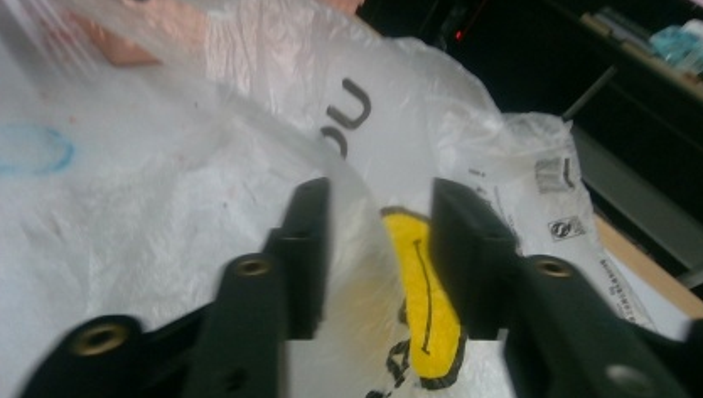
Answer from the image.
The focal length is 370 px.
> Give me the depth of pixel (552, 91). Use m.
~1.49 m
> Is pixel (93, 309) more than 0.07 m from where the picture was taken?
yep
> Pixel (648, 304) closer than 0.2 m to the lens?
nope
